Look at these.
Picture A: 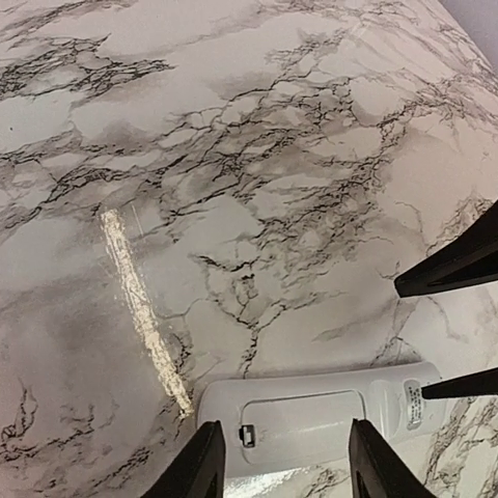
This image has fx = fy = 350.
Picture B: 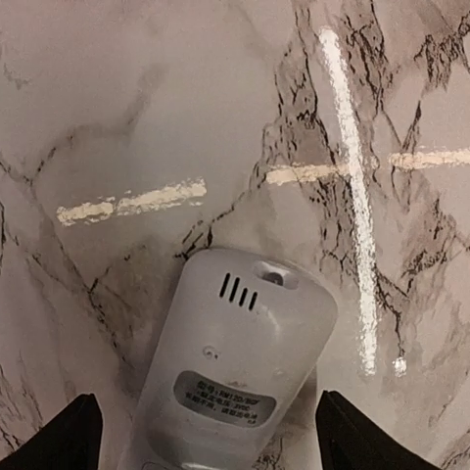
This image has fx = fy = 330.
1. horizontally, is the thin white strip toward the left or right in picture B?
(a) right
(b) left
(a) right
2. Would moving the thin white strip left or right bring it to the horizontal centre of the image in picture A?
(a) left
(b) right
(b) right
